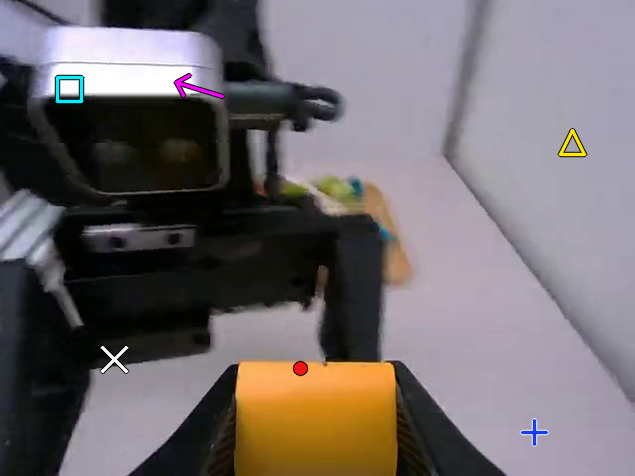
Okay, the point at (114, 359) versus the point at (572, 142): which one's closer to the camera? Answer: The point at (114, 359).
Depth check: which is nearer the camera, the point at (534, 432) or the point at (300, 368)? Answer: The point at (300, 368).
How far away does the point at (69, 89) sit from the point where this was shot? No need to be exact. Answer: Around 8 cm.
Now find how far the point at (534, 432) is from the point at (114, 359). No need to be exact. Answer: Around 37 cm.
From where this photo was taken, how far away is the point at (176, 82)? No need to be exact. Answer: Around 9 cm.
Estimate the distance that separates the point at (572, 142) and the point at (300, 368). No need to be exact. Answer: Around 53 cm.
